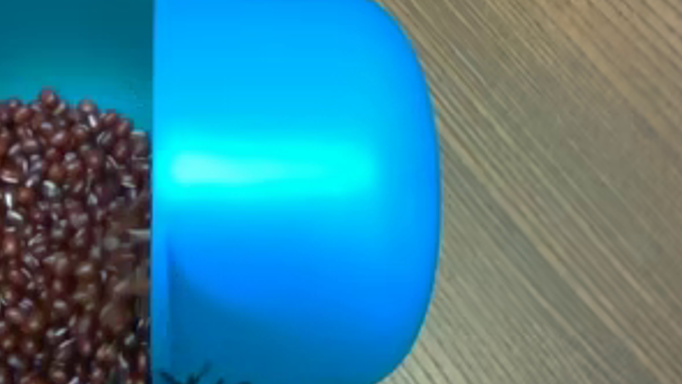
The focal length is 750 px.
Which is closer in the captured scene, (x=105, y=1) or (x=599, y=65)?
(x=105, y=1)

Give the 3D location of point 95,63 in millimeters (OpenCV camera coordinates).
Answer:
(-79, -42, 232)

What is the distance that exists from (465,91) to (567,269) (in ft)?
0.277

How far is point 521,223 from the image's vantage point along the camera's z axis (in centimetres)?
33.3

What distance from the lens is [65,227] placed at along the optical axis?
22.3 cm

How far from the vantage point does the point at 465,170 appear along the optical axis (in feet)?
1.091

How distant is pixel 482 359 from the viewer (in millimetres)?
311

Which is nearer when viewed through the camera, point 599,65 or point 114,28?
point 114,28

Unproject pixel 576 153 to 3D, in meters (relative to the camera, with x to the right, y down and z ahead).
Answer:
(0.098, -0.017, 0.350)

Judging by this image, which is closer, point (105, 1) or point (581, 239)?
point (105, 1)

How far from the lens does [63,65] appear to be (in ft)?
0.763

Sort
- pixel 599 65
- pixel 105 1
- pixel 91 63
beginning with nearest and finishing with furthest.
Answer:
pixel 105 1, pixel 91 63, pixel 599 65

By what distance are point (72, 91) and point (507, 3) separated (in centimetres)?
21.2

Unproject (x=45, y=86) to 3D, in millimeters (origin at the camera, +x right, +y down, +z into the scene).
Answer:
(-99, -35, 237)

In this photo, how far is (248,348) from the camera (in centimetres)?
11.0

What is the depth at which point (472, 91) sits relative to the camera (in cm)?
34.4

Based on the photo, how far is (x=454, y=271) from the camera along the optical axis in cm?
31.8

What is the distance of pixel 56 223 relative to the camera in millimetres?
223

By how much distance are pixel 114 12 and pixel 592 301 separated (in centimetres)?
22.6

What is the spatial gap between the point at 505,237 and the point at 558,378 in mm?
57

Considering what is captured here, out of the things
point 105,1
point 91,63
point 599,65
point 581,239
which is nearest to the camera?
point 105,1

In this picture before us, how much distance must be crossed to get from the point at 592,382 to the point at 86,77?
227 mm

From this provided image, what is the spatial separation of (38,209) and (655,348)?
0.818 feet
